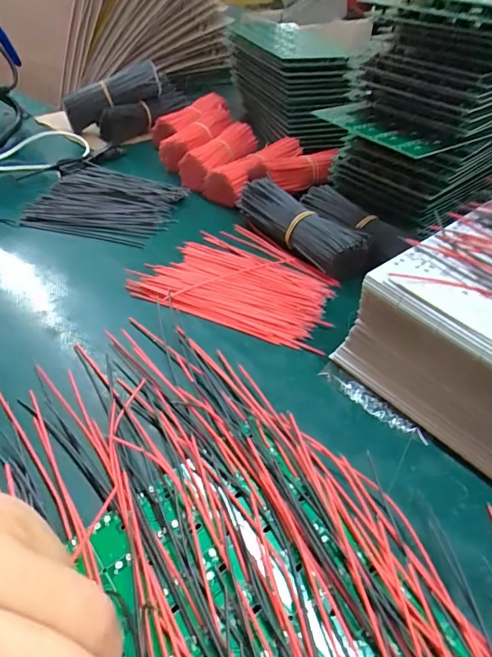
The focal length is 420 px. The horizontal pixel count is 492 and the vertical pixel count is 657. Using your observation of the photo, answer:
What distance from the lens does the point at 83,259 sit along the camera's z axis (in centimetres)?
34.1

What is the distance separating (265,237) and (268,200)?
0.031 meters

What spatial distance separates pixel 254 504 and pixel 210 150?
369 mm

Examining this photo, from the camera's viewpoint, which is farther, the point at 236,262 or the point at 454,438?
the point at 236,262

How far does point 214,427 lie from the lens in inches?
8.60

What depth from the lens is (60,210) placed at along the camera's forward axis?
15.19 inches

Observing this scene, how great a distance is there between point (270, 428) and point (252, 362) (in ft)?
0.179

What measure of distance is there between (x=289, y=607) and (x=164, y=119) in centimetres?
49.0

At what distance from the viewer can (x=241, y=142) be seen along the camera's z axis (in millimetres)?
477

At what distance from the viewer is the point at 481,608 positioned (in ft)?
0.571

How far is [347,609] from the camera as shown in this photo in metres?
0.166

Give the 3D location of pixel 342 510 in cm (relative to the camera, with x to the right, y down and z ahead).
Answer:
(4.5, 8.4, 19.4)

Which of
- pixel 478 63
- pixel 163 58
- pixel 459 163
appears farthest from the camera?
pixel 163 58

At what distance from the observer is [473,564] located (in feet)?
0.611

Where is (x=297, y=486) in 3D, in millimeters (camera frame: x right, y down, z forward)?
(25, 76, 202)

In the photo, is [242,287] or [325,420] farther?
[242,287]

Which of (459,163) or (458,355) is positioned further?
(459,163)

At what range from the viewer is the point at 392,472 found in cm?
21.6

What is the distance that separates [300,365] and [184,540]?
0.126 meters

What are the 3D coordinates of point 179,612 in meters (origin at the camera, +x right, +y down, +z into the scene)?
(-0.026, 0.110, 0.164)

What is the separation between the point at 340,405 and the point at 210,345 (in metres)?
0.090

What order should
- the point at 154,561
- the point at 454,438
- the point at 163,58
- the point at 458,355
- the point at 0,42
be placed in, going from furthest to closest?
the point at 163,58, the point at 0,42, the point at 454,438, the point at 458,355, the point at 154,561

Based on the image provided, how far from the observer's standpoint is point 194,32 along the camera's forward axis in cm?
70.7
